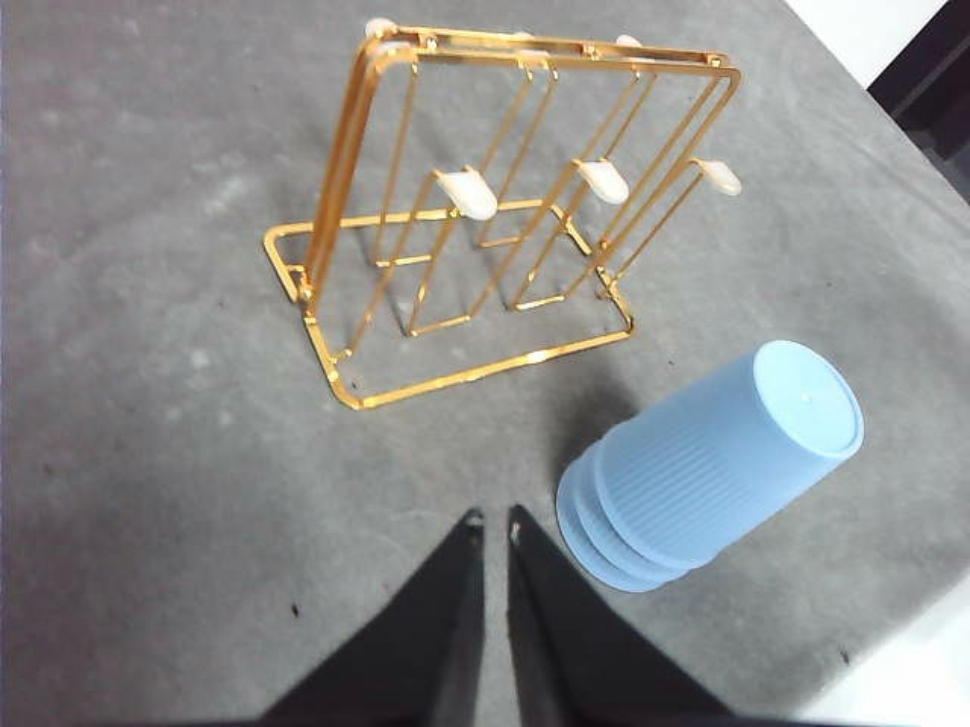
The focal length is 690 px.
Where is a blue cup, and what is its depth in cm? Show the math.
Position in the image: (688, 476)
Edges: (661, 401), (753, 528)
Span in the image = √((753 - 661)² + (528 - 401)²) = 157 px
Physical span ≈ 6.6 cm
Distance = focal length · physical span / span in the image = 690 · 6.6 / 157 = 29.0 cm
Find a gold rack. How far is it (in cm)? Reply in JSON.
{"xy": [388, 46], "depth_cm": 27.4}
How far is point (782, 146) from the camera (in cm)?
75.6
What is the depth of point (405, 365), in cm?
40.6
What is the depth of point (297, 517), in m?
0.333
